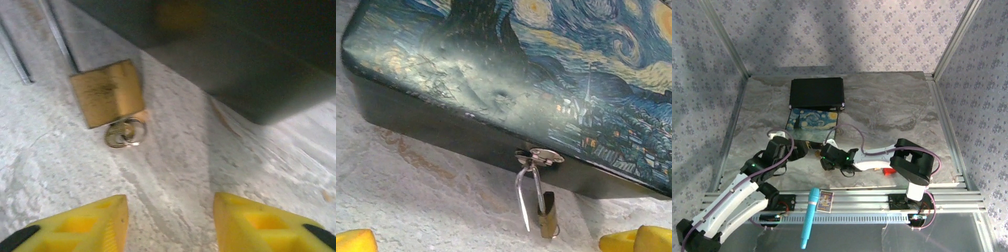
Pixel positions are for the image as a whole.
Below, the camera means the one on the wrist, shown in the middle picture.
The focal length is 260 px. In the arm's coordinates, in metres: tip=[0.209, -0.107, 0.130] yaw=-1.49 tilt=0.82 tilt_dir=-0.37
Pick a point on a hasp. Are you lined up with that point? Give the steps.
Hasp: pixel (539, 157)
Where the gripper would land if lowered straight down: (439, 229)
Error right in the image ≈ 0.046 m
Error up in the image ≈ 0.045 m
Image right, in the arm's axes = (cos(yaw), sin(yaw)) = (cos(-1.49), sin(-1.49)) = (0.081, -0.997)
Image up, in the arm's axes = (-sin(yaw), cos(yaw)) = (0.997, 0.081)
Move = error right × image right + error up × image up = 0.046 × (0.081, -0.997) + 0.045 × (0.997, 0.081) = (0.049, -0.042) m
Target = tip + move = (0.209, -0.107) + (0.049, -0.042) = (0.258, -0.149) m
Length of the move = √(0.049² + (-0.042)²) = 0.065 m
Lined up (within 0.02 m)? 0.065 ≥ 0.02, so no
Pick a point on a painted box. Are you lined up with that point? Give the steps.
Painted box: pixel (502, 60)
Where the gripper would land if lowered straight down: (439, 229)
Error right in the image ≈ 0.014 m
Error up in the image ≈ 0.097 m
Image right, in the arm's axes = (cos(yaw), sin(yaw)) = (cos(-1.49), sin(-1.49)) = (0.081, -0.997)
Image up, in the arm's axes = (-sin(yaw), cos(yaw)) = (0.997, 0.081)
Move = error right × image right + error up × image up = 0.014 × (0.081, -0.997) + 0.097 × (0.997, 0.081) = (0.098, -0.006) m
Target = tip + move = (0.209, -0.107) + (0.098, -0.006) = (0.307, -0.113) m
Length of the move = √(0.098² + (-0.006)²) = 0.098 m
Lined up (within 0.02 m)? 0.098 ≥ 0.02, so no
